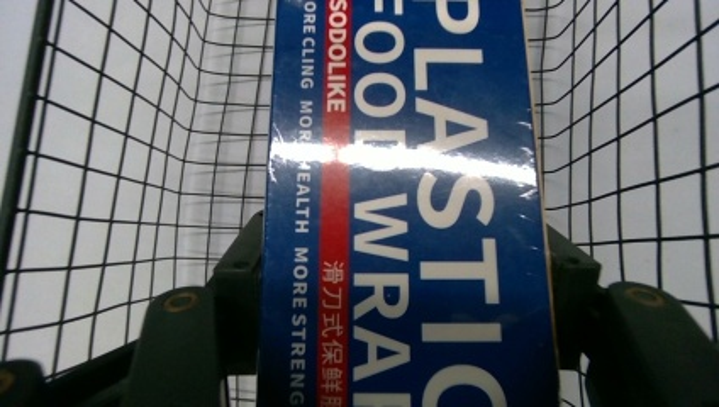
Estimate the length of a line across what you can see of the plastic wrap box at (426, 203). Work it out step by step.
Actual size: about 4.3 cm
Endpoints: (267, 203), (540, 203)
Size in the image = 540 - 267 = 273 px
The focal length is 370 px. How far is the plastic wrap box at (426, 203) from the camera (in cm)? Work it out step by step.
Distance = focal length * actual size / size in the image = 370 * 4.3 / 273 = 5.8 cm
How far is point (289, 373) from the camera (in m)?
0.06
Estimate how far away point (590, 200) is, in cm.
12.5
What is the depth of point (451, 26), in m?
0.06
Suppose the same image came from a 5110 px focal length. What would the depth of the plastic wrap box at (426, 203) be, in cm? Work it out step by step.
Distance = focal length * actual size / size in the image = 5110 * 4.3 / 273 = 80.5 cm
